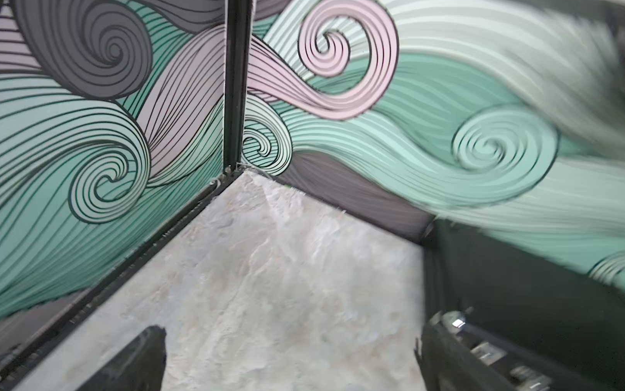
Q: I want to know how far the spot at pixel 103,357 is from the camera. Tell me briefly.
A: The estimated depth of the spot at pixel 103,357 from the camera is 25.6 cm.
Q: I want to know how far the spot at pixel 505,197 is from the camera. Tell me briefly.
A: The estimated depth of the spot at pixel 505,197 from the camera is 44.8 cm.
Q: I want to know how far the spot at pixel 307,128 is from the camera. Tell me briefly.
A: The estimated depth of the spot at pixel 307,128 from the camera is 49.3 cm.
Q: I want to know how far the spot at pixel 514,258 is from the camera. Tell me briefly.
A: The estimated depth of the spot at pixel 514,258 from the camera is 43.5 cm.
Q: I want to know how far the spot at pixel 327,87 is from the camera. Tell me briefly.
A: The estimated depth of the spot at pixel 327,87 from the camera is 44.6 cm.
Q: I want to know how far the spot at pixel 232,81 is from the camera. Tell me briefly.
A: The estimated depth of the spot at pixel 232,81 from the camera is 45.4 cm.
